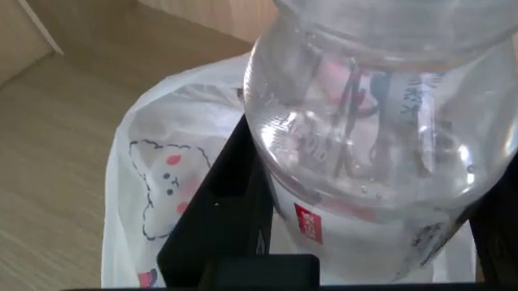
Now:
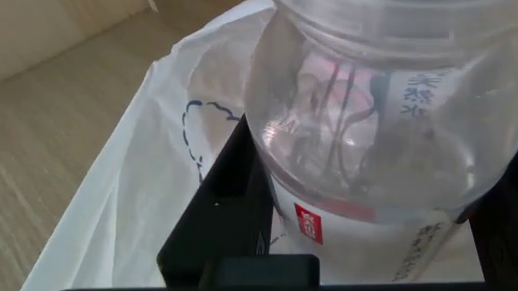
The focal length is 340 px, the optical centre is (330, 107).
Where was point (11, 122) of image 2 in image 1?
out of view
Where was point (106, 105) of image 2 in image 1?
[44, 143]
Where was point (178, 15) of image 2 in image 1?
[85, 56]
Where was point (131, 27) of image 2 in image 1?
[43, 72]
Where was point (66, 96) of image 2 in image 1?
[1, 140]
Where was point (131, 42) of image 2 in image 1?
[48, 86]
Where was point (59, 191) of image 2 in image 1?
[27, 212]
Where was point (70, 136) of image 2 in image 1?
[19, 171]
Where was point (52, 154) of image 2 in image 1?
[9, 188]
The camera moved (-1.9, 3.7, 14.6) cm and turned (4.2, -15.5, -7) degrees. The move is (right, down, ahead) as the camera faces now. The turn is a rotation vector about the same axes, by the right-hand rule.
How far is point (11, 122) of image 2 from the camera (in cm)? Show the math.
Match in image 1: out of view, so can't triangulate
Depth by eye ≈ 27.0 cm
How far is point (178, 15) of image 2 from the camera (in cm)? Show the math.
Match in image 1: (85, 56)
Lens distortion: small
Corrected for the turn = (85, 56) rotated by (-4.2, 15.5, 7) degrees = (211, 66)
Parallax in y = 66 - 15 = 51 px
Pixels from centre = 66 - 107 = -41 px
Depth = (focal length · move down - pixels from centre · move ahead) / parallax = (340 · 3.7 - (-41) · 14.6) / 51 = (1258 - (-598.6)) / 51 = 1856.6 / 51 = 36.4 cm
